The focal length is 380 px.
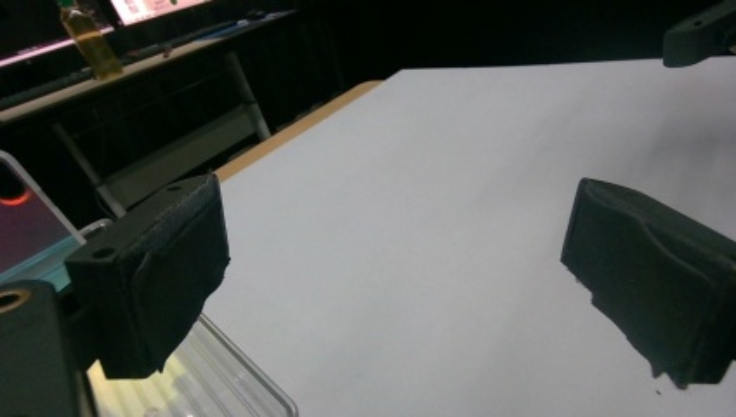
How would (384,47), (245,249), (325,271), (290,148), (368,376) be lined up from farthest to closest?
(384,47) > (290,148) > (245,249) > (325,271) > (368,376)

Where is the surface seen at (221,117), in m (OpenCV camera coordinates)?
(-0.707, -0.441, 1.810)

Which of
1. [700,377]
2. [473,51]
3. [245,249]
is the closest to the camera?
[700,377]

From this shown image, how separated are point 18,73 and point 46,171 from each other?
336 millimetres

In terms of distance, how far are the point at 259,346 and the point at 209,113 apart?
192.9 cm

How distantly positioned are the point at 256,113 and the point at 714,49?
186.1 centimetres

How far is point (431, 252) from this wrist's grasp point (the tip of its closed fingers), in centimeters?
17.3

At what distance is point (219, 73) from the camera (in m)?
1.908

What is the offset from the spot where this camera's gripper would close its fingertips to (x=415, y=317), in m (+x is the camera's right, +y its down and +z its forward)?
(0.020, 0.065, 0.123)

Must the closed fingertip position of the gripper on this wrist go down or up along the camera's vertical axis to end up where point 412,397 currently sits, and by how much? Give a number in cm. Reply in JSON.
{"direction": "down", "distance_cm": 9.5}

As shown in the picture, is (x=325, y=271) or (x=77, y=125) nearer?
(x=325, y=271)

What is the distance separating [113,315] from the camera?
6.2cm

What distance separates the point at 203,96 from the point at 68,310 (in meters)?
2.065

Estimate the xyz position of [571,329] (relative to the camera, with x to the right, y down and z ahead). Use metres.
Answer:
(0.111, 0.065, 0.203)

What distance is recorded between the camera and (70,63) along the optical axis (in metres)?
1.379

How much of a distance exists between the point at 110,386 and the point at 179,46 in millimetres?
1454

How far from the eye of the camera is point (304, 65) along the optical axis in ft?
8.141

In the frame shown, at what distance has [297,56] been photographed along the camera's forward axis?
7.970ft

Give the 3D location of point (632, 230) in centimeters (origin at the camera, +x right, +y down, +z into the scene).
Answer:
(5.1, 0.4, 7.3)

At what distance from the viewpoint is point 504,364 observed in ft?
0.643

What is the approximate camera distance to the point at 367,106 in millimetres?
567

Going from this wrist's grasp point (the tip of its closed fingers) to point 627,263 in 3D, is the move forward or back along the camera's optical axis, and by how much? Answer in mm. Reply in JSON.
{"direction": "back", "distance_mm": 37}

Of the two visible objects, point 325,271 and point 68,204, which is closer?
point 325,271

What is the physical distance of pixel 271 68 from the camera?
7.610 feet

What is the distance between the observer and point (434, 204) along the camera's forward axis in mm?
326

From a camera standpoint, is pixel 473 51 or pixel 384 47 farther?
pixel 384 47

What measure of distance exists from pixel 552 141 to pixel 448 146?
10.1 cm
